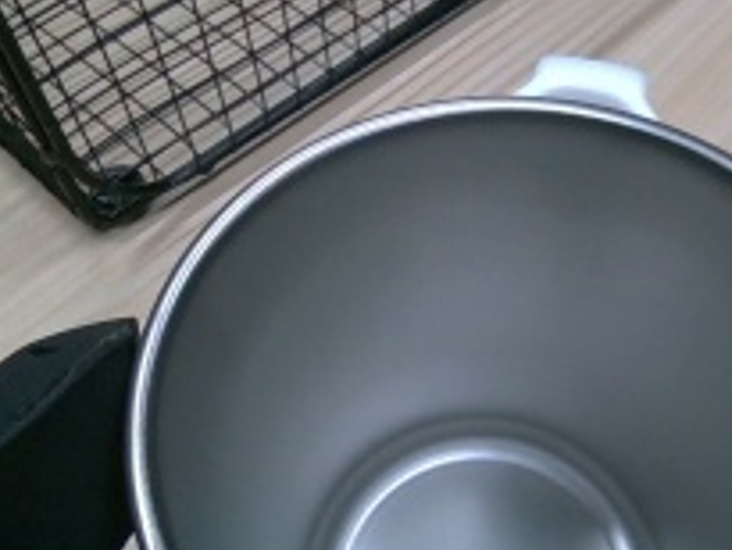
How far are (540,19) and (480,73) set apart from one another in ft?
0.124

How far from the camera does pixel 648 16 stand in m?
0.278

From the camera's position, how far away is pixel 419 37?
0.277 metres

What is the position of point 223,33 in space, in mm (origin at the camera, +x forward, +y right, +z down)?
(278, -48, -83)

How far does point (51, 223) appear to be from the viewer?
0.237 meters

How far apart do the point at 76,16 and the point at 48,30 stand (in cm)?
1.4

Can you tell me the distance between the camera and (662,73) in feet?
0.851

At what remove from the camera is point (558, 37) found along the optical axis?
0.897 ft

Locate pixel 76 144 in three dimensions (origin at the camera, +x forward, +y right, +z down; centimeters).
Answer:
(25.2, -8.8, -4.0)

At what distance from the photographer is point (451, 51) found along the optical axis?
0.272 meters

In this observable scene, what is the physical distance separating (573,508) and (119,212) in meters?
0.163

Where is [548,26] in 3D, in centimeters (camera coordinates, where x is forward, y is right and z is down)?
(27.7, 6.6, -9.0)

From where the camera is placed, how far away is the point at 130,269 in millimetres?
224

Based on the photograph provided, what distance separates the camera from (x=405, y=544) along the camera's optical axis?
0.368 feet

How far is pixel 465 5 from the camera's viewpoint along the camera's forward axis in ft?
0.939
